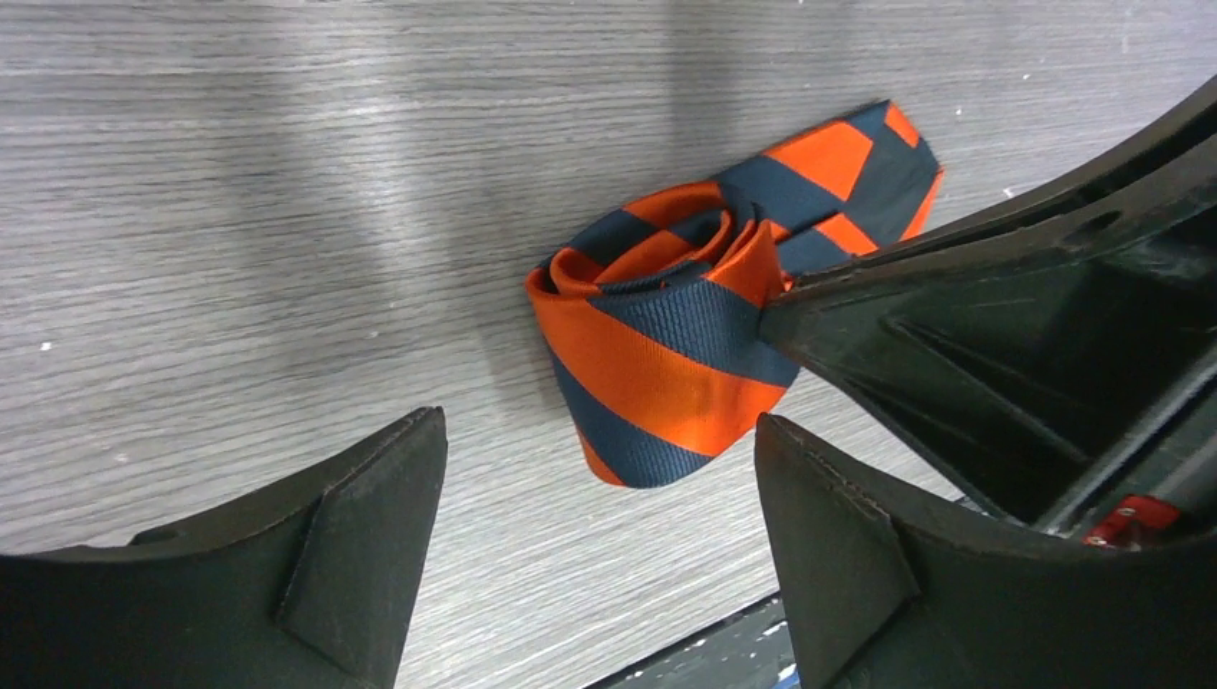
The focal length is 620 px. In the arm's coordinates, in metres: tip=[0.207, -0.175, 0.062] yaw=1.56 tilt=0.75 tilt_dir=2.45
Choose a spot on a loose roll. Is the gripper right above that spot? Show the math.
Loose roll: pixel (675, 345)
Going straight down, the gripper lands at: (560, 394)
Offset right in the picture ≈ 0.019 m
Offset up in the picture ≈ 0.017 m
Picture right, in the arm's axes = (cos(yaw), sin(yaw)) = (cos(1.56), sin(1.56)) = (0.011, 1.000)
Picture up, in the arm's axes = (-sin(yaw), cos(yaw)) = (-1.000, 0.011)
Move = offset right · picture right + offset up · picture up = 0.019 · (0.011, 1.000) + 0.017 · (-1.000, 0.011) = (-0.017, 0.019) m
Goal = tip + move = (0.207, -0.175) + (-0.017, 0.019) = (0.190, -0.156) m
Length of the move = √((-0.017)² + 0.019²) = 0.025 m
Lined up (within 0.02 m)? 0.025 ≥ 0.02, so no
